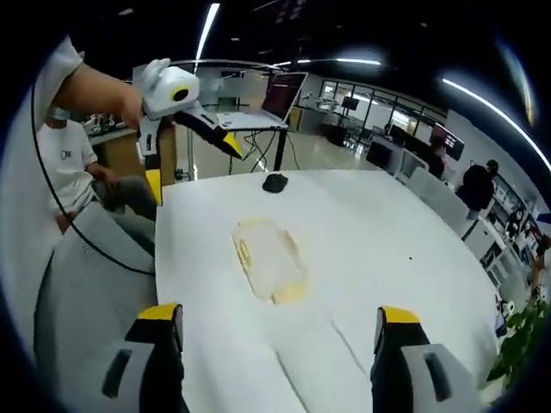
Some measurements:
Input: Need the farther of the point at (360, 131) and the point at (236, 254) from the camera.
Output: The point at (360, 131)
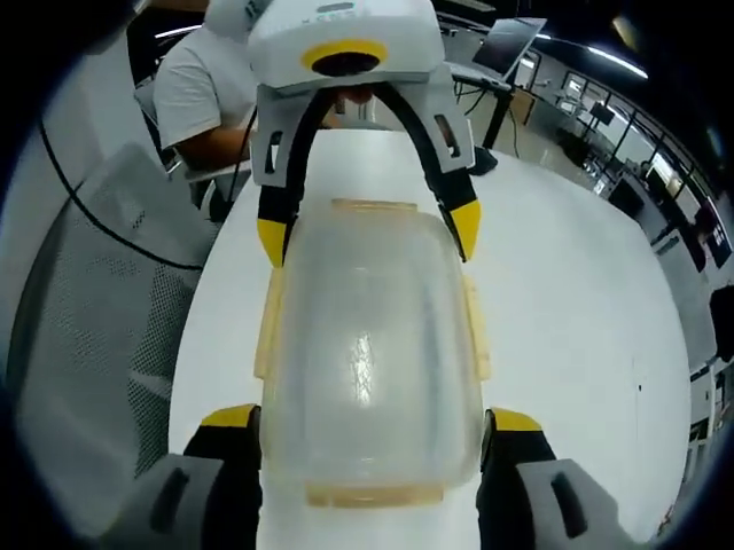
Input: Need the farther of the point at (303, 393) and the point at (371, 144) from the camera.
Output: The point at (371, 144)
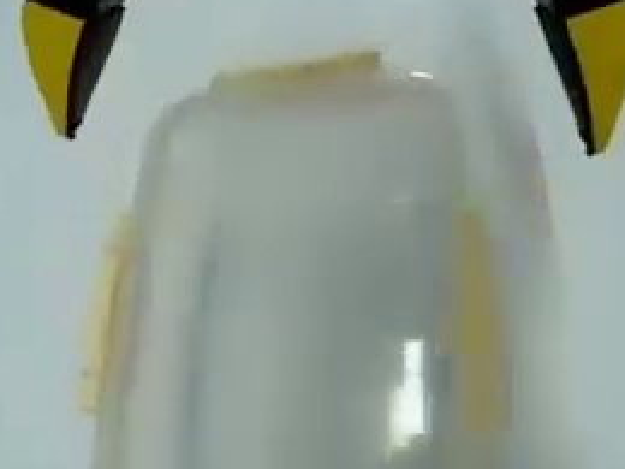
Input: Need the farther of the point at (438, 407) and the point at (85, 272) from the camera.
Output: The point at (85, 272)
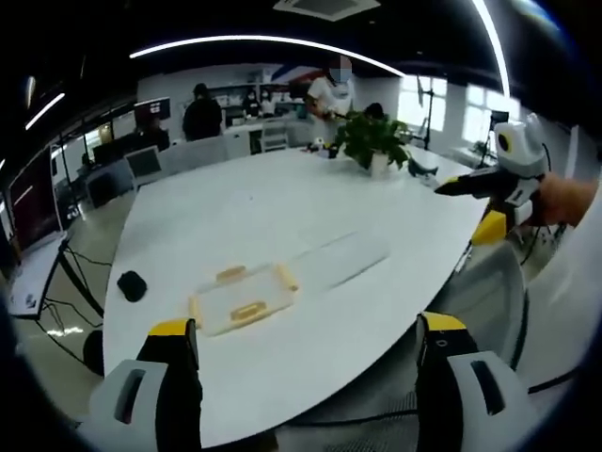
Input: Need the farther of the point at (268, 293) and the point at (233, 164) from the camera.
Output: The point at (233, 164)
